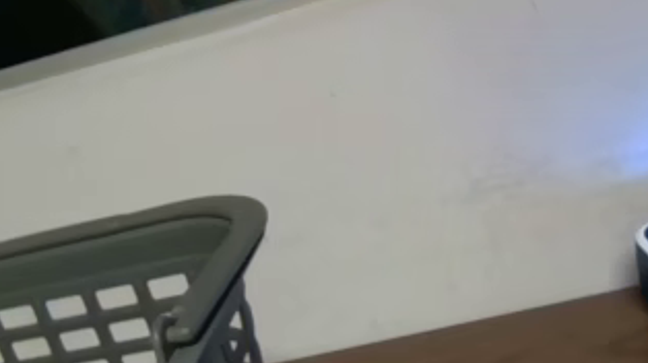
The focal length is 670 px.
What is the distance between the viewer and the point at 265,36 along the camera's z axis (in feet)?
2.049

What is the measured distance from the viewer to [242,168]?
659mm

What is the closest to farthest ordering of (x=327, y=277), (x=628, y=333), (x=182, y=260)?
(x=182, y=260) < (x=628, y=333) < (x=327, y=277)

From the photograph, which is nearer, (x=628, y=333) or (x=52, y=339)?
(x=52, y=339)

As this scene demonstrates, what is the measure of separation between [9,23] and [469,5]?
0.463m

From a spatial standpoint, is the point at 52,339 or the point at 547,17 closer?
the point at 52,339

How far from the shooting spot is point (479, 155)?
0.640m

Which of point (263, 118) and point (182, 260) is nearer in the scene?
point (182, 260)

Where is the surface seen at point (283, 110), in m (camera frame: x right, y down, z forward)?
(-0.037, -0.065, 0.641)

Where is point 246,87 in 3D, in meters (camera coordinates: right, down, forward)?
(-0.071, -0.085, 0.638)

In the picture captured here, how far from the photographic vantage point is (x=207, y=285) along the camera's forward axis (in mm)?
262

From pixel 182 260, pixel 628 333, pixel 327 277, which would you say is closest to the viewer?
pixel 182 260

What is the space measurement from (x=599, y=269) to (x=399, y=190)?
0.729 ft

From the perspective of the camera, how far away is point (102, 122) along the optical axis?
0.656 meters

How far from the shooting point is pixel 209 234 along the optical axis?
14.01 inches

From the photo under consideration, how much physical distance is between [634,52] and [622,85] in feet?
0.099

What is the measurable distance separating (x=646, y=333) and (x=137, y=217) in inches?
18.21

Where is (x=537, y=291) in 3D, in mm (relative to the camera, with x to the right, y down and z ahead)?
(221, 114, 677)

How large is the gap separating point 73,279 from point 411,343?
0.386 meters

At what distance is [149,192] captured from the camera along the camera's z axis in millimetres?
672

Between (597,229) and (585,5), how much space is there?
214 millimetres

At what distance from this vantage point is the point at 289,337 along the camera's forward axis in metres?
0.708

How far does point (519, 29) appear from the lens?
0.607 m
